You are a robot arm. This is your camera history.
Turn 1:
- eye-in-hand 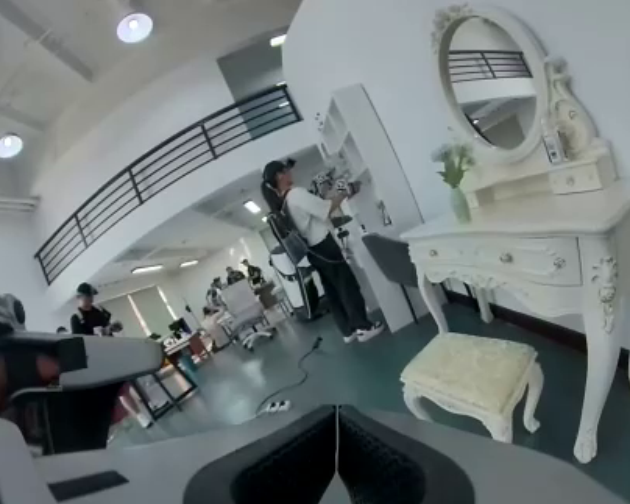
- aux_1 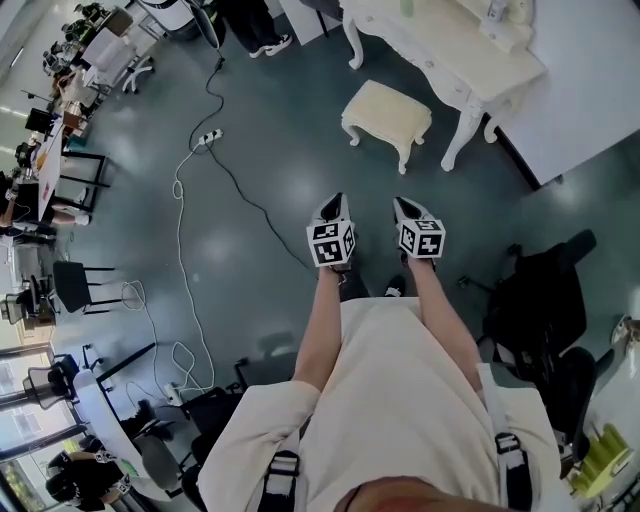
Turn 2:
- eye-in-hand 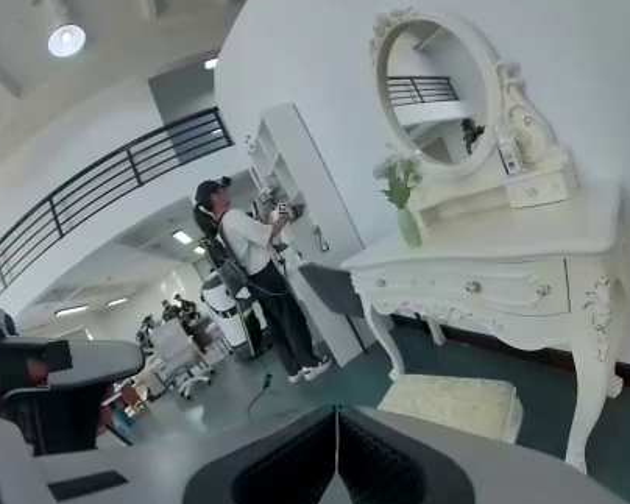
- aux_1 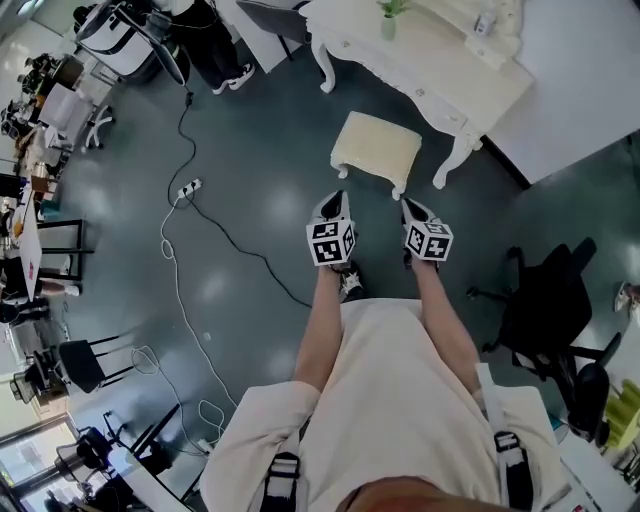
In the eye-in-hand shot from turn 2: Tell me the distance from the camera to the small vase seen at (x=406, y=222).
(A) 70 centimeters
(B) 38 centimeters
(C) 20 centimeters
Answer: (A)
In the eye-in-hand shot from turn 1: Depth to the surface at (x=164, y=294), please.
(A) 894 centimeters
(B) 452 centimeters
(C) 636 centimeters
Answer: (B)
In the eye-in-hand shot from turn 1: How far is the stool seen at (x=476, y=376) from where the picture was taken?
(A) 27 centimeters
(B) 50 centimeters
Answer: (B)
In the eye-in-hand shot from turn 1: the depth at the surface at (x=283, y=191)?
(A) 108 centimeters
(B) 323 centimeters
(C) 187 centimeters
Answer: (C)
